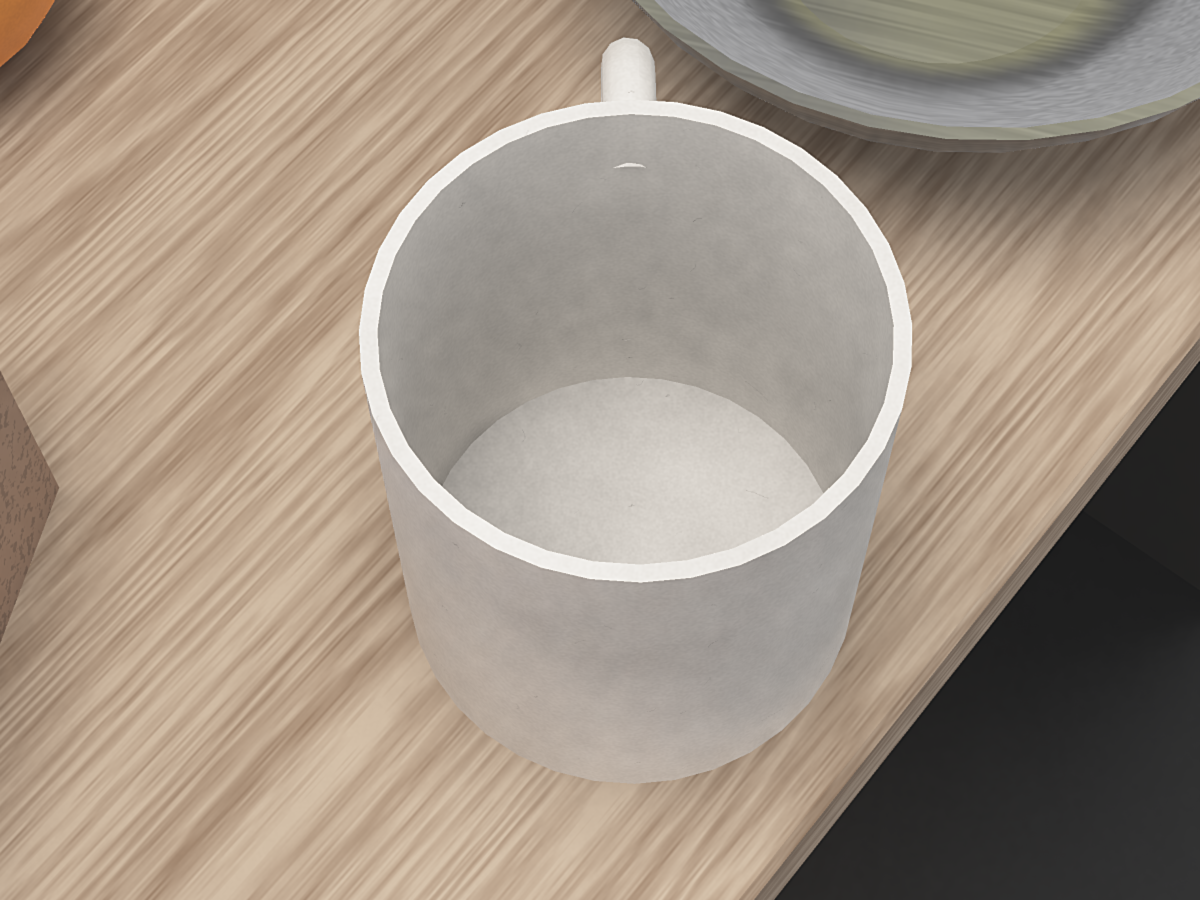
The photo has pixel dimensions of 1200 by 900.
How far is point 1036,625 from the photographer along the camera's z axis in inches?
56.46

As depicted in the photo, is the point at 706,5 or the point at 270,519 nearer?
the point at 270,519

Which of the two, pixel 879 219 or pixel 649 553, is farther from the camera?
pixel 879 219

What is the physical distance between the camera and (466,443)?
0.463 m

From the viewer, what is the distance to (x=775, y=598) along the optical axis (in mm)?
371

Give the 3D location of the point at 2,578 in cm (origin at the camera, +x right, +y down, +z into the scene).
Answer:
(-11.8, 2.5, 44.5)

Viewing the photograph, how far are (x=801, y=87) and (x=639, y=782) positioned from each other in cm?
15.8

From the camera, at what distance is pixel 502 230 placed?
408 mm

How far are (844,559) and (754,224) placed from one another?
65 mm

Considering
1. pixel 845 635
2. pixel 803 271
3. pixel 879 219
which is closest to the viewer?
pixel 803 271

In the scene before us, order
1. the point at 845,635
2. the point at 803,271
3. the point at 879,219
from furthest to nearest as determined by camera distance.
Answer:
the point at 879,219 > the point at 845,635 > the point at 803,271

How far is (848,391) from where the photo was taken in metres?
0.417

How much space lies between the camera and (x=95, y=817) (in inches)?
17.12

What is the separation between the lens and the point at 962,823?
1.376 metres

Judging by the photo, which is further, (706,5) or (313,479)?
(706,5)

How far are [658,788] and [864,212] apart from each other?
12.5 centimetres

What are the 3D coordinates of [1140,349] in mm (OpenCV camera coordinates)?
(115, -21, 480)

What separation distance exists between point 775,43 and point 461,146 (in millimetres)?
74

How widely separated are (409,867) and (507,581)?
93mm

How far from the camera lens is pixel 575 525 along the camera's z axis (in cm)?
45.8

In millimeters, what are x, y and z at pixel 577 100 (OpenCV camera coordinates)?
(-5, -79, 509)

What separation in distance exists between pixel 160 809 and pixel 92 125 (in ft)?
0.532

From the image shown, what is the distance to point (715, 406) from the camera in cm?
47.0
